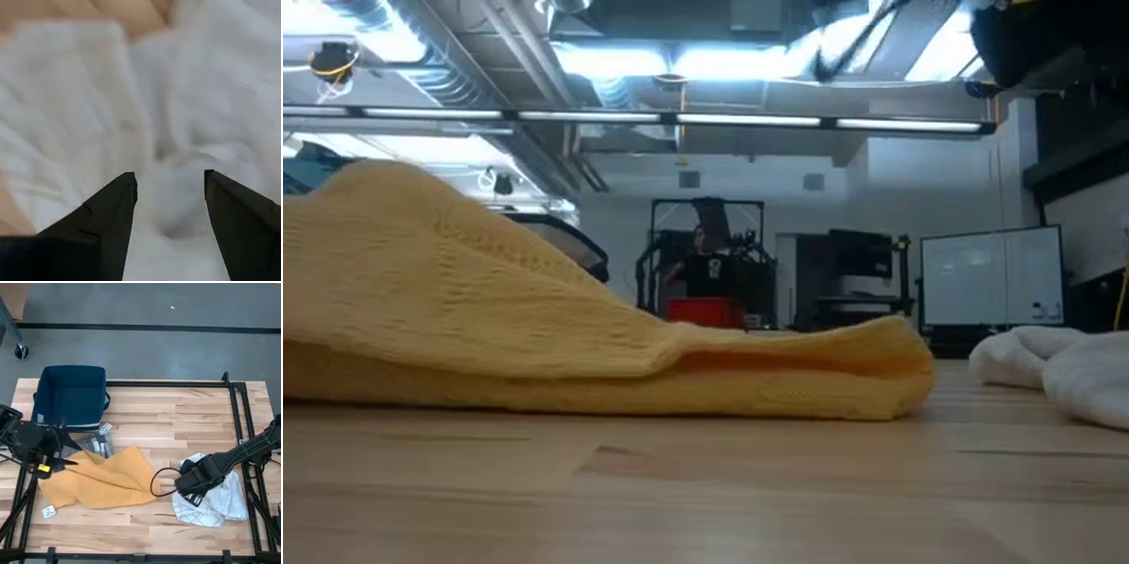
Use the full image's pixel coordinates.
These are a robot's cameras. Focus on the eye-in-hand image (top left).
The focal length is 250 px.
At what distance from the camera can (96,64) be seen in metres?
0.16

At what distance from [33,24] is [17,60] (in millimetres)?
26

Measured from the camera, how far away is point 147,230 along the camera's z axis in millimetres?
178

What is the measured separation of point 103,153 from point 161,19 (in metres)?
0.10

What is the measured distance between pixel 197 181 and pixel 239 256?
0.10m

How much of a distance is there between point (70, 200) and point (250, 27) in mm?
172

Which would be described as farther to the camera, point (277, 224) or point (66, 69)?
point (66, 69)

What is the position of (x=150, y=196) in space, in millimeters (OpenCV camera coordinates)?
(7, 38, 174)

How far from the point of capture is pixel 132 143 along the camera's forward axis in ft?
0.58

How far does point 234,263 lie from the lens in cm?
7.7

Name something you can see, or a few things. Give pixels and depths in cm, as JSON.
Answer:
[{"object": "white cloth", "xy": [212, 93], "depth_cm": 16.1}]

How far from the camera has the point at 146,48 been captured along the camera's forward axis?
0.16 m

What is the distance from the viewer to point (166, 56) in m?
0.16

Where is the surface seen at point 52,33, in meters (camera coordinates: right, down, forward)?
(-0.054, -0.066, 0.157)

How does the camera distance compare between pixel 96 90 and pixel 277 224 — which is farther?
pixel 96 90

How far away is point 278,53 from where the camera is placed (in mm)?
153

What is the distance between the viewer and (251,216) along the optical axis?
6.5cm

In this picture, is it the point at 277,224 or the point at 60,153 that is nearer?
the point at 277,224
